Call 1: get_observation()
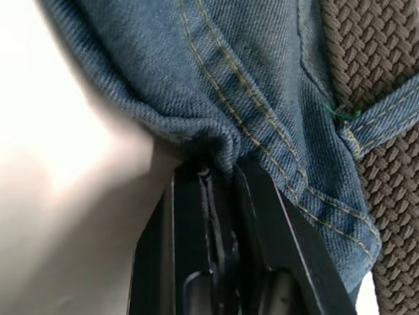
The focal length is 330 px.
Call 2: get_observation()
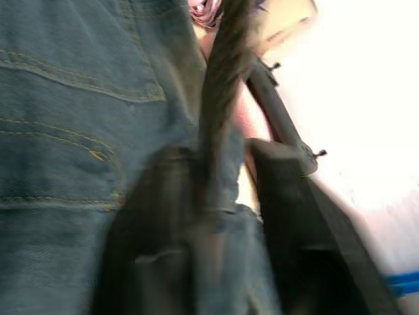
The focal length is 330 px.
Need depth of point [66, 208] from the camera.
14.4 centimetres, roughly.
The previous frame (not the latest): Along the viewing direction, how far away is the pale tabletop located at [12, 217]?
About 6.6 centimetres.
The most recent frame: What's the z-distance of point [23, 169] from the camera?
That's 13.4 centimetres.
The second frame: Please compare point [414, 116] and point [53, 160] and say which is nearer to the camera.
Pretty sure it's point [53, 160].
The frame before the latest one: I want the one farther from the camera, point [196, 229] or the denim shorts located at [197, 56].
The denim shorts located at [197, 56] is further away.
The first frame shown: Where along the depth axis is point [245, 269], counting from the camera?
It's about 6.3 centimetres away.
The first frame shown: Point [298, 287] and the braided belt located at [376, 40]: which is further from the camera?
The braided belt located at [376, 40] is the farther one.
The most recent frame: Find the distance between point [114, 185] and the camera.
18.2 centimetres.
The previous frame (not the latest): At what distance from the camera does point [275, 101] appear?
9.8 centimetres or so.
